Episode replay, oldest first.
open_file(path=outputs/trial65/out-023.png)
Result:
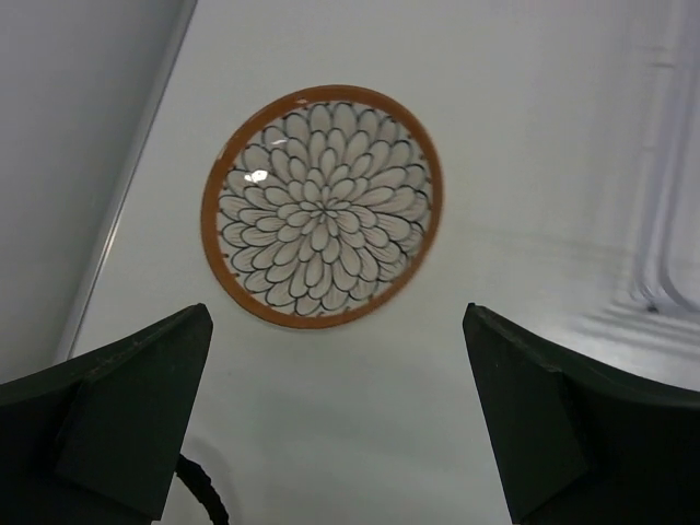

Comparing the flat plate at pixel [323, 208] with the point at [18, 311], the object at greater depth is the point at [18, 311].
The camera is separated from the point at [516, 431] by 0.105 m.
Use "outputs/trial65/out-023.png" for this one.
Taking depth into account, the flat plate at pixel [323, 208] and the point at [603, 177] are 0.219 m apart.
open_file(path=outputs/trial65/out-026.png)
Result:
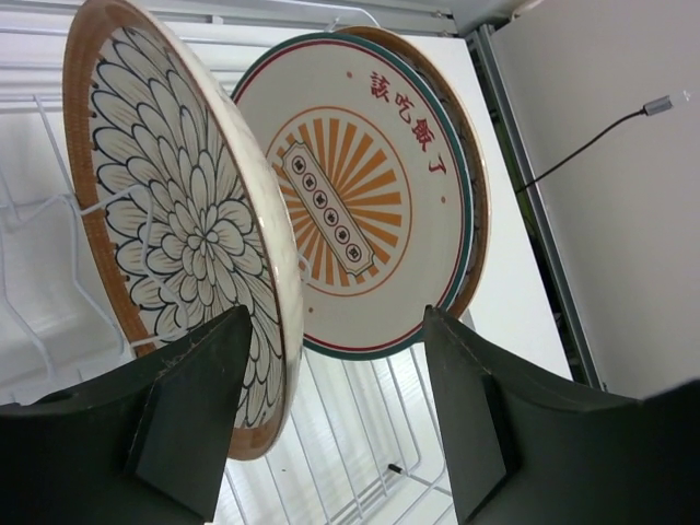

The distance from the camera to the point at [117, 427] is 0.067 m.
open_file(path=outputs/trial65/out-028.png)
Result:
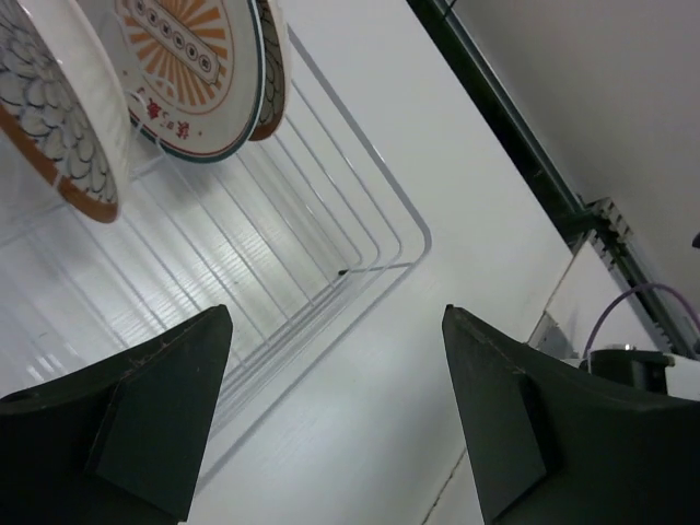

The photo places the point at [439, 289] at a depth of 0.546 m.
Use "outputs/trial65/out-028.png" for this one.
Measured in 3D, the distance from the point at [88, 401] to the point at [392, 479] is 0.437 m.
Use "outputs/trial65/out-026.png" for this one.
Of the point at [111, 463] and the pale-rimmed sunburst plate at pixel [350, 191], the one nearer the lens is the point at [111, 463].
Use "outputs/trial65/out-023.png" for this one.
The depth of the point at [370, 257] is 0.344 m.
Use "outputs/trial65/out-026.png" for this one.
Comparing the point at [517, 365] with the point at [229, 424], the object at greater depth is the point at [229, 424].
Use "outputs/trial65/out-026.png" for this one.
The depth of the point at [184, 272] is 0.232 m.
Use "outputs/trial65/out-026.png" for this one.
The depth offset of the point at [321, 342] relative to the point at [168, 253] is 0.061 m.
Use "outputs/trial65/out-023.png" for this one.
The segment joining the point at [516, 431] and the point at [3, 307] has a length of 0.560 m.
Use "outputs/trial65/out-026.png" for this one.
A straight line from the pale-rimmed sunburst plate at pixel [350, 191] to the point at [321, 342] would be 0.106 m long.
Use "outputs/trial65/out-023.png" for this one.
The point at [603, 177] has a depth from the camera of 0.319 m.
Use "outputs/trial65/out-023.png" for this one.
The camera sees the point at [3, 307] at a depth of 0.468 m.
